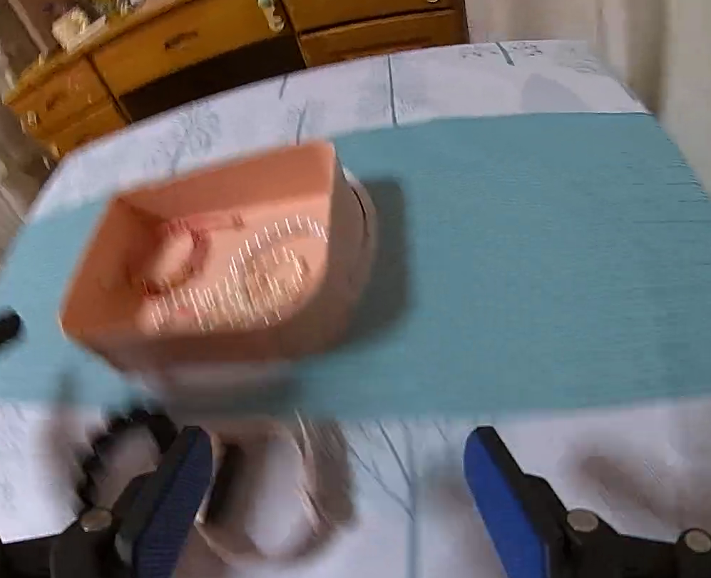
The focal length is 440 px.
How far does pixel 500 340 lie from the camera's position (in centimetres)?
20.5

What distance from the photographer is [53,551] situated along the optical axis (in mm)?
55

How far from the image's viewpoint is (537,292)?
214 mm

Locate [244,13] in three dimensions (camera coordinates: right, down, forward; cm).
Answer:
(-22.4, -58.2, 76.3)

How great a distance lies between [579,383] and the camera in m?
0.182

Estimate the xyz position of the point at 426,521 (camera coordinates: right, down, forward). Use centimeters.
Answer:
(3.1, 9.7, 16.4)

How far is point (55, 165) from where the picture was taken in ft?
3.541

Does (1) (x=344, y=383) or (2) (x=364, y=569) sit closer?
(2) (x=364, y=569)

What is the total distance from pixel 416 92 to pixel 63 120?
1.075 metres

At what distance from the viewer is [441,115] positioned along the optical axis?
12.62 inches

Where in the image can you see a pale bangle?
(279, 498)

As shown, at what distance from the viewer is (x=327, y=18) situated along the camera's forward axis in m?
0.780

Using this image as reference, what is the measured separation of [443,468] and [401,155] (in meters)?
0.214

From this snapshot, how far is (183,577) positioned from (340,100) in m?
0.376

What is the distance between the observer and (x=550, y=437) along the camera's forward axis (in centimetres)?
17.1

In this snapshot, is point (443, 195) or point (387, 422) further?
point (443, 195)

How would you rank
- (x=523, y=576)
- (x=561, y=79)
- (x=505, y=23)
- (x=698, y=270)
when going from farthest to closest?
(x=505, y=23)
(x=561, y=79)
(x=698, y=270)
(x=523, y=576)

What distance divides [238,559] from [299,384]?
0.093m
